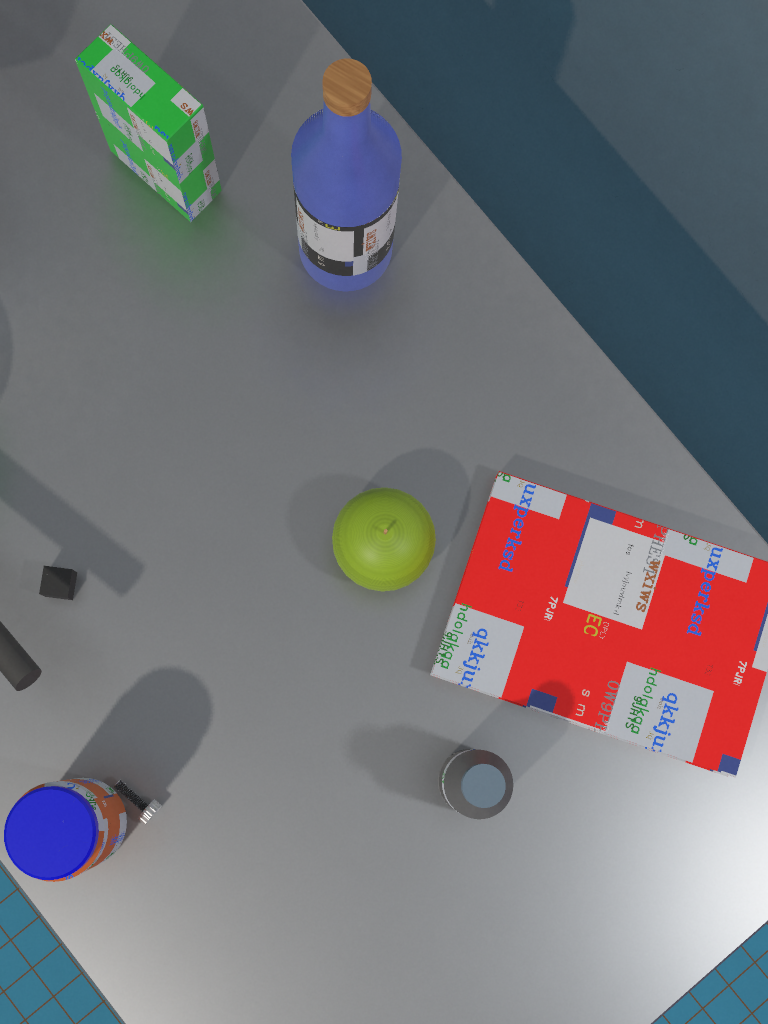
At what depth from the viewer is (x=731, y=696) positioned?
1.116m

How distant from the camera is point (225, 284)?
1.180 m

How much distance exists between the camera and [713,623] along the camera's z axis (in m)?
1.124

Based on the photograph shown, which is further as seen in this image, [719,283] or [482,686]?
[719,283]

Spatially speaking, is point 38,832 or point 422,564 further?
point 422,564

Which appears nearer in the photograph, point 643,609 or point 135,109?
point 135,109

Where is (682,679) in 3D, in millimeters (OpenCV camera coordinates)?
(228, 128, 1117)

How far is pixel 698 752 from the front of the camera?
1109mm

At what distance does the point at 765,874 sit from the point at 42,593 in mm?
593

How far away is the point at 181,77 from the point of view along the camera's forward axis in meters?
1.206

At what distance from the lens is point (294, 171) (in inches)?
39.38

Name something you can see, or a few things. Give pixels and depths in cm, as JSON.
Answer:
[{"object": "box", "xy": [151, 122], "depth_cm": 102.6}, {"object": "jar", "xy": [64, 828], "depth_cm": 98.2}]

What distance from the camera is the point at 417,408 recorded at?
116.9 centimetres

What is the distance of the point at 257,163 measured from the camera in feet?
3.926

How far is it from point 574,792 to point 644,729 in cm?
7.4

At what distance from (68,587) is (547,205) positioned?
793 millimetres

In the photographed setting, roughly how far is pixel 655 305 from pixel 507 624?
1.941 feet

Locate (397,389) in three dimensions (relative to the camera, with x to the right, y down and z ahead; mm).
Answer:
(11, -98, 1171)
